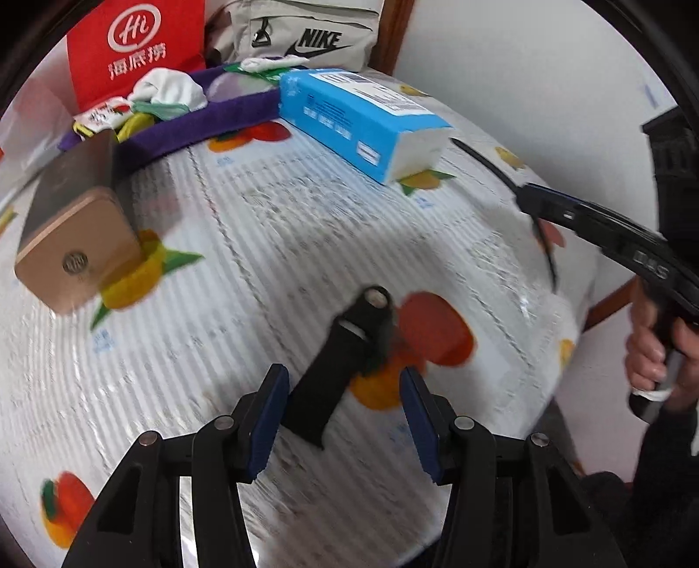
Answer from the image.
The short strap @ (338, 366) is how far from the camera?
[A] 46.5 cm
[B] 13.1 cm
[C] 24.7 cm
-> [B]
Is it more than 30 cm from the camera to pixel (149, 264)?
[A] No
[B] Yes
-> [A]
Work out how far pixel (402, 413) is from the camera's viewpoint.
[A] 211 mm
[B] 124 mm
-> [B]
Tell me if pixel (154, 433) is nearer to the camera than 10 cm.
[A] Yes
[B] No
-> [A]
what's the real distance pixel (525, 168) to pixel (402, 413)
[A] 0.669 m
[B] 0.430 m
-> [B]
